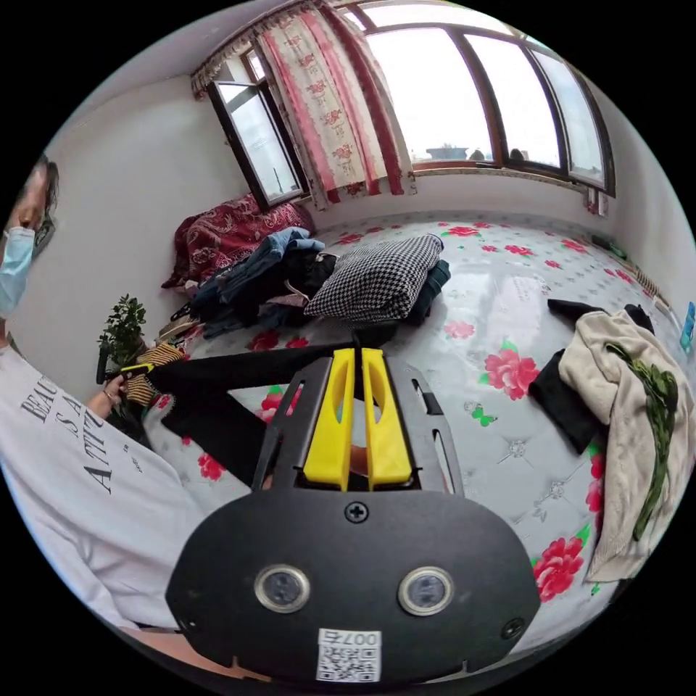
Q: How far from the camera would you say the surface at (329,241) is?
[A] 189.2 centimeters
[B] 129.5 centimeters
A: B
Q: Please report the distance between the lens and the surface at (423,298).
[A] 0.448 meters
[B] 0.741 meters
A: A
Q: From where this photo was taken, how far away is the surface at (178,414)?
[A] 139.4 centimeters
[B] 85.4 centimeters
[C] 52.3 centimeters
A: C
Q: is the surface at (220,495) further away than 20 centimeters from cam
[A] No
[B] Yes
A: B
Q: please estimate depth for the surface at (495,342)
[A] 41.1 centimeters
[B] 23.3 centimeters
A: A
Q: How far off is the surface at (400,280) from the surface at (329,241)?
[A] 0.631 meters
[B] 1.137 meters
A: B
